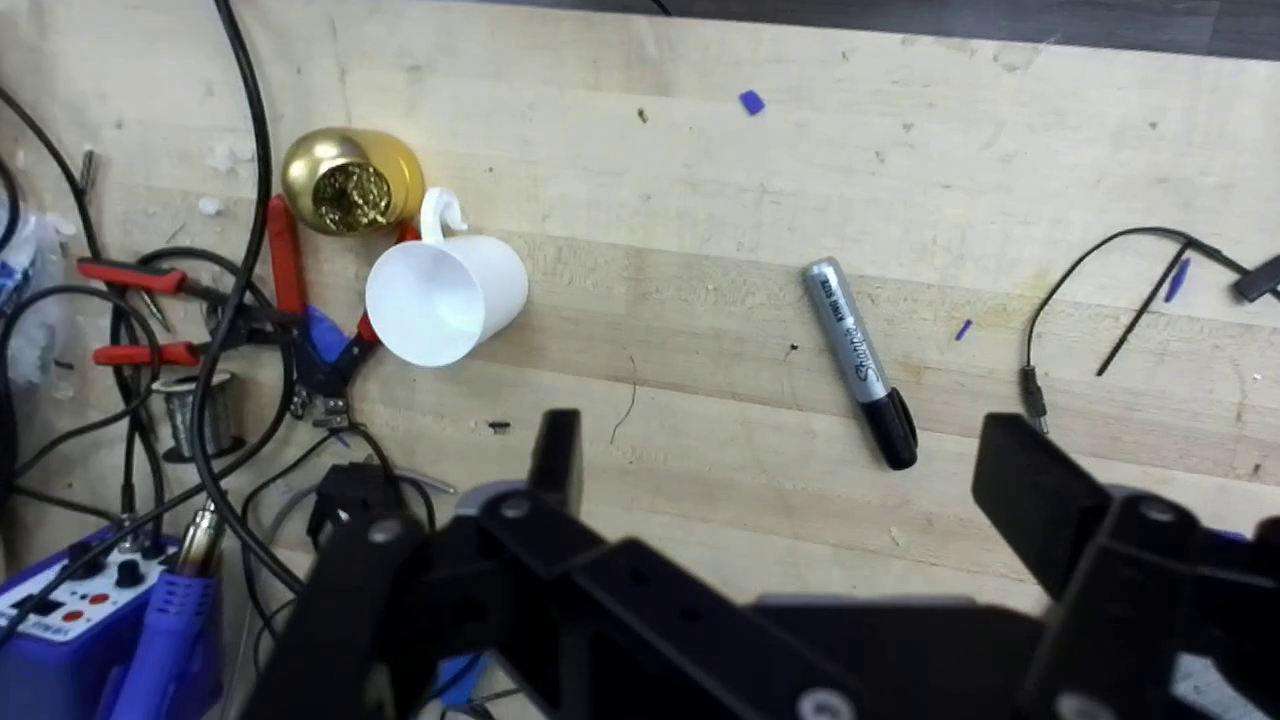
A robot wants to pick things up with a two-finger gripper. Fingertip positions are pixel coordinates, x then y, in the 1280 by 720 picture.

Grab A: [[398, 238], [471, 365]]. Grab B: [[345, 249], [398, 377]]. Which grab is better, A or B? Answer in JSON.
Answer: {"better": "A", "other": "slips"}

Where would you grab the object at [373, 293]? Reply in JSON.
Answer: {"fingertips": [[418, 224], [474, 364]]}

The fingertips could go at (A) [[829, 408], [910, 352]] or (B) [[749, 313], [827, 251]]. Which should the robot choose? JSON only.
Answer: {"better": "A", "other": "off_balance"}

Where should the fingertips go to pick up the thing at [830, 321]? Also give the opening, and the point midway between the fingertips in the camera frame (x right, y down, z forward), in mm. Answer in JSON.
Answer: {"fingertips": [[828, 375], [894, 348]], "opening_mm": 43, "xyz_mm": [134, 0, 453]}

